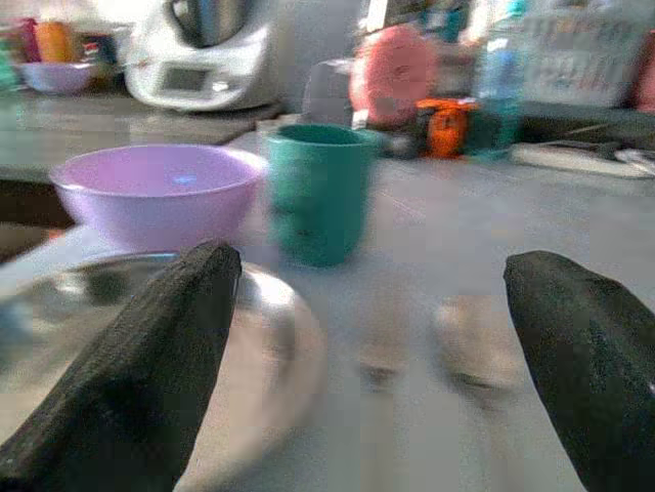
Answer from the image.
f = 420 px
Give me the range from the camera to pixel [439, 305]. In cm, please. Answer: 27.1
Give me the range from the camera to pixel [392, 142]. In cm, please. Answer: 62.4
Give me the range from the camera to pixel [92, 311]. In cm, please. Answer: 22.5
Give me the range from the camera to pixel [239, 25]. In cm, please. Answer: 86.0
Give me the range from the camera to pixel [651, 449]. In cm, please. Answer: 5.7
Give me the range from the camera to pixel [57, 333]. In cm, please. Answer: 21.0
